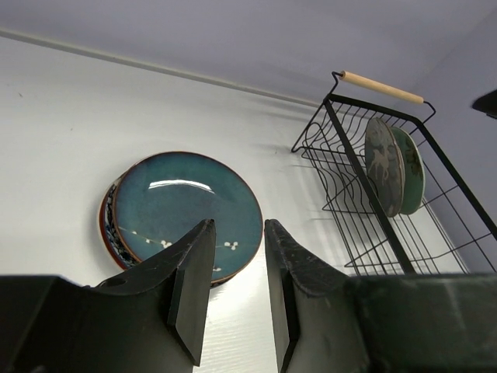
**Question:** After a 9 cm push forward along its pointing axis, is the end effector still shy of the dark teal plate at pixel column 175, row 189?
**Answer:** yes

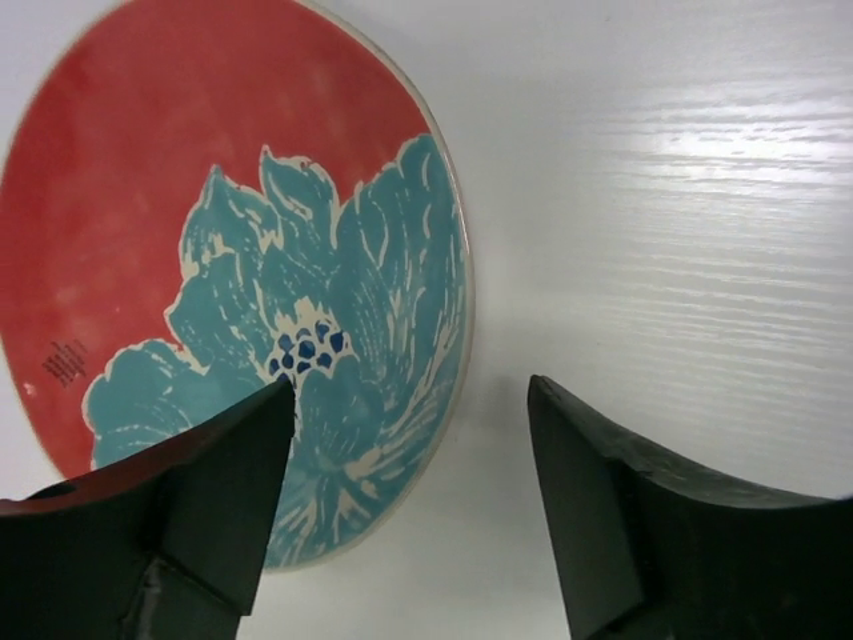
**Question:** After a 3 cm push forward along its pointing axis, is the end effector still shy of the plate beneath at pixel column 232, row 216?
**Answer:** yes

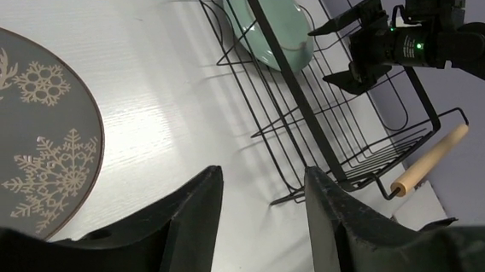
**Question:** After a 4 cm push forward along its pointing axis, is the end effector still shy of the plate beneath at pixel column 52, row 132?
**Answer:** yes

